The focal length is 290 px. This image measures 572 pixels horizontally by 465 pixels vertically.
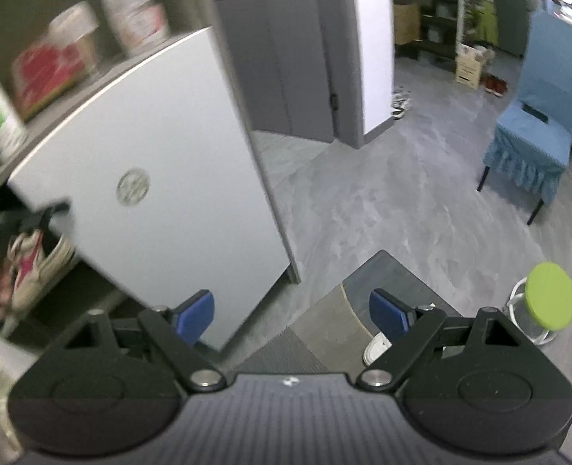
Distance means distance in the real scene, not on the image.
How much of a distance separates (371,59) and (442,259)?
1008 millimetres

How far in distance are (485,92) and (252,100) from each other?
1.948m

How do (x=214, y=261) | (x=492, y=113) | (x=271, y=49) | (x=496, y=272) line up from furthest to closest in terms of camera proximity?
1. (x=492, y=113)
2. (x=271, y=49)
3. (x=496, y=272)
4. (x=214, y=261)

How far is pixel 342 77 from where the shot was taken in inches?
51.05

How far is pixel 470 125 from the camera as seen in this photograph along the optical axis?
1.595 meters

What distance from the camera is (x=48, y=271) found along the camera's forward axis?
1.395 ft

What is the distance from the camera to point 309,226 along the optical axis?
1329 mm

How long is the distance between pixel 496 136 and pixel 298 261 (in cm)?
104.4

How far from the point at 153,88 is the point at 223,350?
935 mm

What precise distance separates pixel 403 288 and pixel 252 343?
2.007ft

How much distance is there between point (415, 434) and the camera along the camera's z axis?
41mm

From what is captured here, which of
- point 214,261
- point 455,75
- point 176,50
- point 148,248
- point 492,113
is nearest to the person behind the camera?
point 176,50

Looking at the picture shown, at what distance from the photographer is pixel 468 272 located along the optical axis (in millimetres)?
1035

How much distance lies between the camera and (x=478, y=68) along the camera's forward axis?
173.2cm

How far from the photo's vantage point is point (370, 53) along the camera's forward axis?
120.0 cm

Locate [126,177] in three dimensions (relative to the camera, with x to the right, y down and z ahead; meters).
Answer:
(-0.280, -0.096, 0.455)

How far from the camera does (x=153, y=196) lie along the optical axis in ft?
1.684

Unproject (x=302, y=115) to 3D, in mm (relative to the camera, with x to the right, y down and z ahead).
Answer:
(95, -683, 1619)

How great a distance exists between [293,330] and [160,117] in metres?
0.853

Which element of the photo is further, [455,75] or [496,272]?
[455,75]

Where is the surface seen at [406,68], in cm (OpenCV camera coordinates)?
(111.1, -153.1, 225.3)

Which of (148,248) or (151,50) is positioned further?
(148,248)

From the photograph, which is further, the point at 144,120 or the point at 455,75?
the point at 455,75
